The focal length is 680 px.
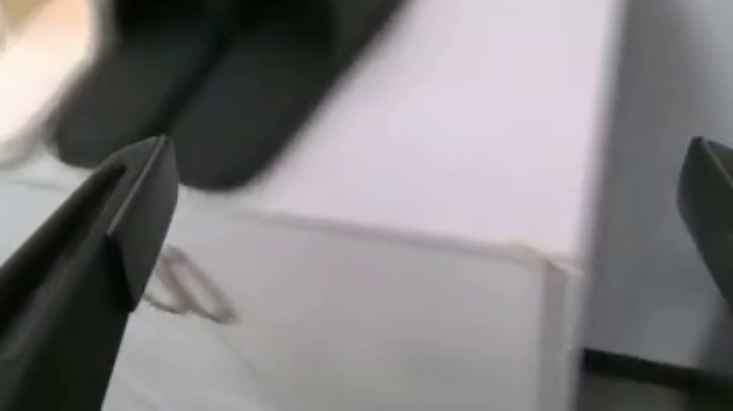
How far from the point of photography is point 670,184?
0.753m

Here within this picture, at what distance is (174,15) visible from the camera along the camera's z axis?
459 millimetres

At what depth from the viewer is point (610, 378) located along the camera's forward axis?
39.68 inches

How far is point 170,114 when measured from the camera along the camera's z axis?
430 millimetres

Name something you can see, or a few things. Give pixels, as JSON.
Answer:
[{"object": "black slippers", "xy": [236, 19]}]
